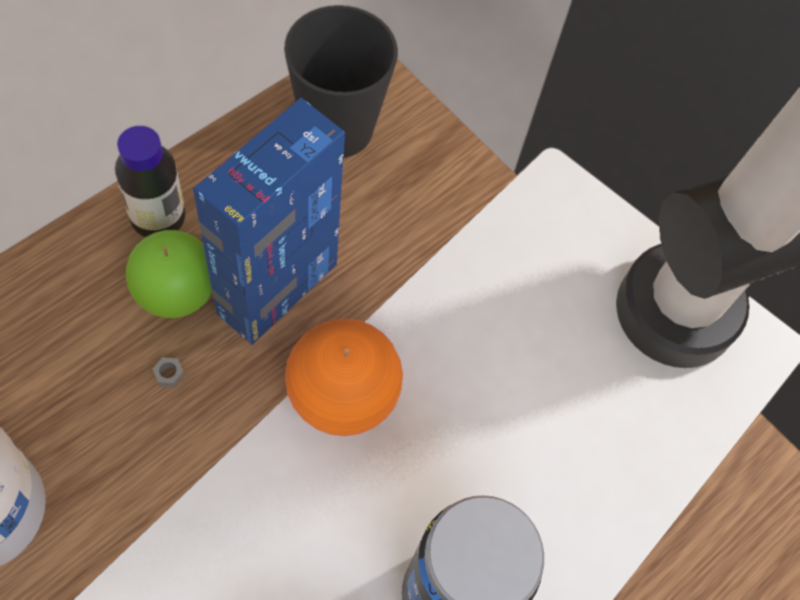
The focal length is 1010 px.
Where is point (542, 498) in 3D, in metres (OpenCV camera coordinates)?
(0.103, 0.143, 0.730)

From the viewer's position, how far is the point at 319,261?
759mm

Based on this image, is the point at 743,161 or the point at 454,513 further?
the point at 743,161

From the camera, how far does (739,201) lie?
625 mm

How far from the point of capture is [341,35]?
802 mm

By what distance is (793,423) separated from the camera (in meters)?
1.361

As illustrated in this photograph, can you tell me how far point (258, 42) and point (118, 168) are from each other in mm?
1182

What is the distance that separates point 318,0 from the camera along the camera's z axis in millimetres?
1904

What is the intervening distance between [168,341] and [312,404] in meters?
0.142

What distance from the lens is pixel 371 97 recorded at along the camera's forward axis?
76.1 cm

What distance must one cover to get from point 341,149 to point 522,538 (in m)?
0.266

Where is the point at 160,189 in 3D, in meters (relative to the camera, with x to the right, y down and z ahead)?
(-0.174, -0.080, 0.736)

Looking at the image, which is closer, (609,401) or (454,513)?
(454,513)

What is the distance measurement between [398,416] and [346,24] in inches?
12.11

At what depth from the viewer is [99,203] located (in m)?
0.804

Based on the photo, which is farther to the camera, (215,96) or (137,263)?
(215,96)

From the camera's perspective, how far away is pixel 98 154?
5.640 feet
